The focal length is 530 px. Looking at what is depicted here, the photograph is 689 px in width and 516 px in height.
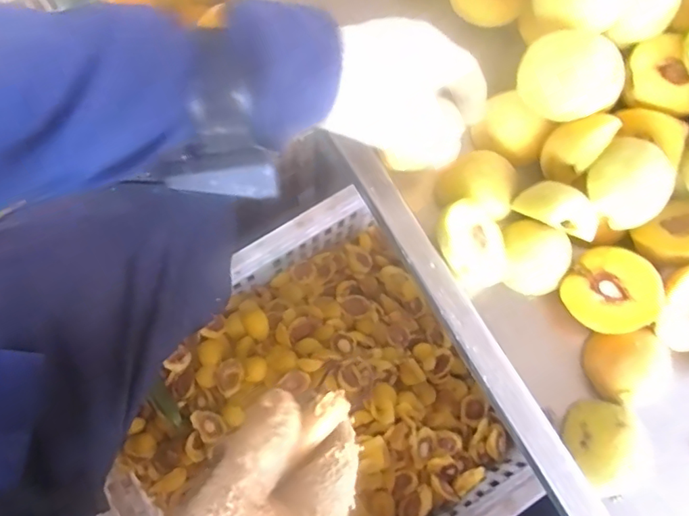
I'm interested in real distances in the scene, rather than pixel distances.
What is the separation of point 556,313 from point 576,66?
0.625ft

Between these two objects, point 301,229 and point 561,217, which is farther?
point 301,229

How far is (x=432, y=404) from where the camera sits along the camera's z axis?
624 mm

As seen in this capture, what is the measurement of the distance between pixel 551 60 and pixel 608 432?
273mm

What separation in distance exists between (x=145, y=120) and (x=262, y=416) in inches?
6.71

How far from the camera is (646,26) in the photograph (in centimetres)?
42.2

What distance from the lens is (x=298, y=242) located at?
58.1 centimetres

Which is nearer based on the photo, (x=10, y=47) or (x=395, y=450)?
(x=10, y=47)

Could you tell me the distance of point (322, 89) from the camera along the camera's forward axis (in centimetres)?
30.9

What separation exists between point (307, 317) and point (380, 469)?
0.18 m

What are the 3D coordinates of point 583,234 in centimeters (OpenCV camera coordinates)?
(17.6, -1.8, 40.3)

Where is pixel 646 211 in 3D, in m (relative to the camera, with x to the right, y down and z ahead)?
(0.223, -0.034, 0.406)

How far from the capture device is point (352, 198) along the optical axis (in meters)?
0.58

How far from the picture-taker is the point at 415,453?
0.57m

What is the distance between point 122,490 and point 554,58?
57.9cm

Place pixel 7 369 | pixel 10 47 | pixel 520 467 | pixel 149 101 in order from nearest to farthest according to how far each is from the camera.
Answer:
pixel 10 47
pixel 149 101
pixel 7 369
pixel 520 467

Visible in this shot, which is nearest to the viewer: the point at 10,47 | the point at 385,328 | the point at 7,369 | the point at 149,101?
the point at 10,47

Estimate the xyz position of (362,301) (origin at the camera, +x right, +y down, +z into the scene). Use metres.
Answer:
(0.021, 0.054, 0.646)

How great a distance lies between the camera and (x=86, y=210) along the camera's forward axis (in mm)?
387

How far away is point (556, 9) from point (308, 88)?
0.739ft

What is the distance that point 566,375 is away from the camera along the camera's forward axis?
42.3 cm

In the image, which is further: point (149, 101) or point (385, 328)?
point (385, 328)

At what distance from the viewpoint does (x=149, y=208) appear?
40.0 centimetres
